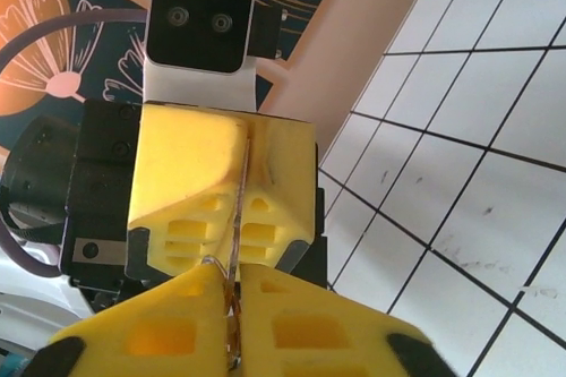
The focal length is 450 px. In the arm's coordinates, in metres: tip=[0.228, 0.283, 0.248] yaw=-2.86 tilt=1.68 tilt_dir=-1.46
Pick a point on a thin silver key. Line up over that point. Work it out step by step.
Thin silver key: pixel (238, 210)
Spot straight below the gripper: below the picture
Gap right in the picture ≈ 0.010 m
Gap up in the picture ≈ 0.013 m
Picture right, in the arm's axes = (cos(yaw), sin(yaw)) = (cos(-2.86), sin(-2.86)) = (-0.961, -0.278)
Picture up, in the arm's axes = (-sin(yaw), cos(yaw)) = (0.278, -0.961)
Move = gap right · picture right + gap up · picture up = 0.010 · (-0.961, -0.278) + 0.013 · (0.278, -0.961) = (-0.006, -0.015) m
Goal = tip + move = (0.228, 0.283) + (-0.006, -0.015) = (0.222, 0.268) m
Distance to move = √((-0.006)² + (-0.015)²) = 0.016 m
Lined up already (within 0.02 m)? 0.016 < 0.02, so yes
